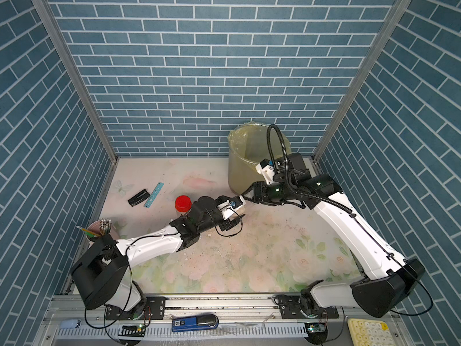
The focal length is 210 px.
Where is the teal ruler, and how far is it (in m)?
(155, 193), 1.074 m
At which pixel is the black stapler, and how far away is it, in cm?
(142, 195), 103.4 cm
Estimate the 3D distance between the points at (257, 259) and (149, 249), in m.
0.526
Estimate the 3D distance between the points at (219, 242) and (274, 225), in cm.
26.7
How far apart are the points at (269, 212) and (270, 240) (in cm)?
13.4
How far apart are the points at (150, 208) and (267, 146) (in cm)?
64.1
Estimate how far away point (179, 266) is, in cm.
85.1
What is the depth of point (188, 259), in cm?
86.6
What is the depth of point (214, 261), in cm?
86.5
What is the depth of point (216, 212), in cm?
61.8
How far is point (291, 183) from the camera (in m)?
0.546
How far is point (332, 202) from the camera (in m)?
0.460
